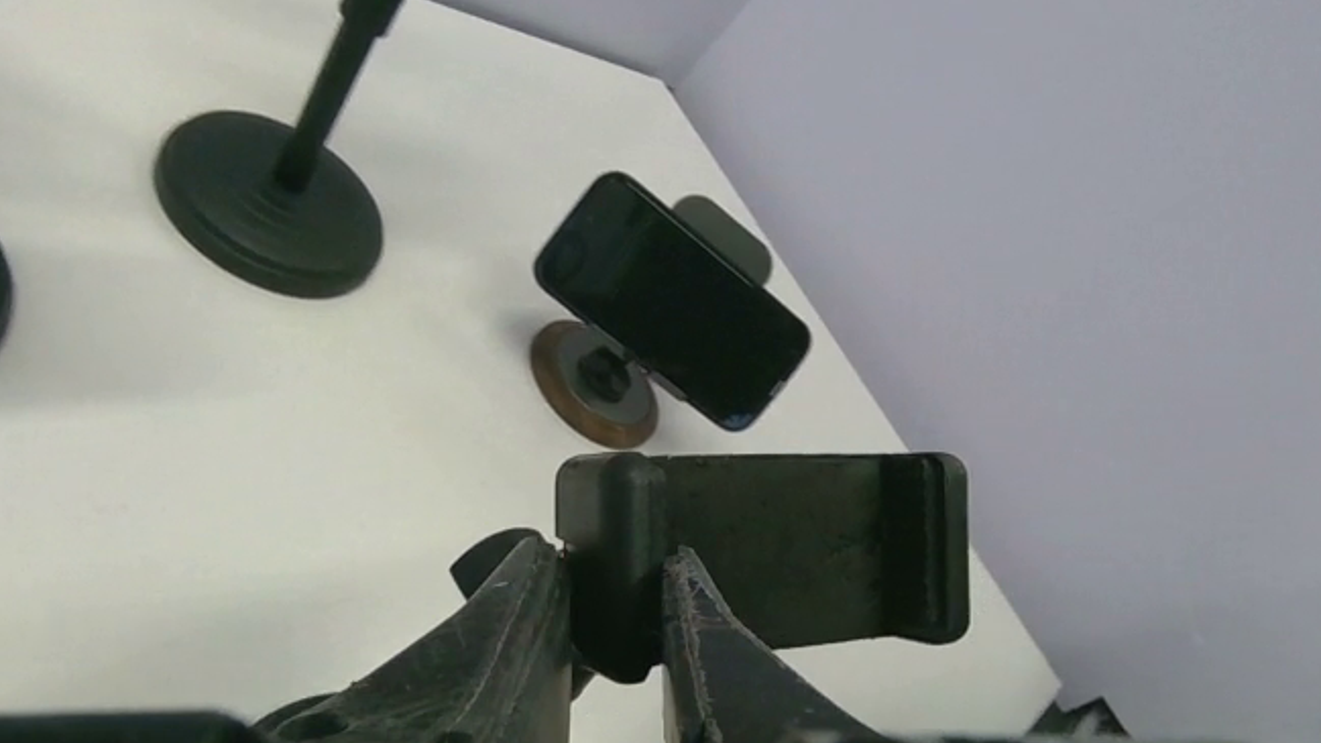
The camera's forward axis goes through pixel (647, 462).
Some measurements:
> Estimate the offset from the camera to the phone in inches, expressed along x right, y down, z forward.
(-0.4, -4.0, 18.4)
